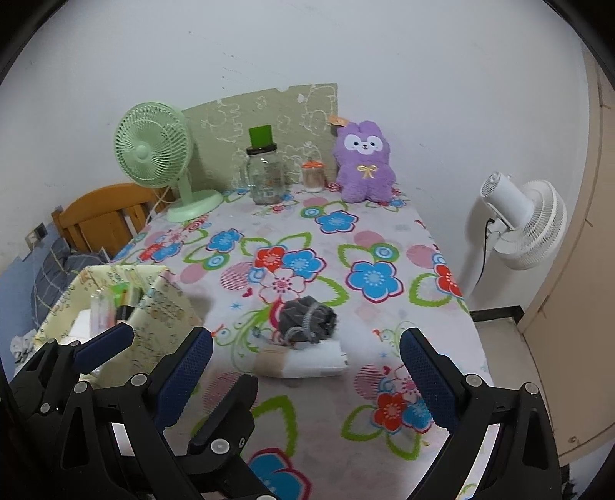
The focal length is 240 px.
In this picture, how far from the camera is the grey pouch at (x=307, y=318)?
0.234 m
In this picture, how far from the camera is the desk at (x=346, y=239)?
0.404 m
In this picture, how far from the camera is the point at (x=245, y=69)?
0.455 m
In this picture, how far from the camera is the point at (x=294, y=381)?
0.217 m
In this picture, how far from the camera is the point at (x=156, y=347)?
0.191 m
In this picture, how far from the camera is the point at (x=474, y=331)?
0.228 m
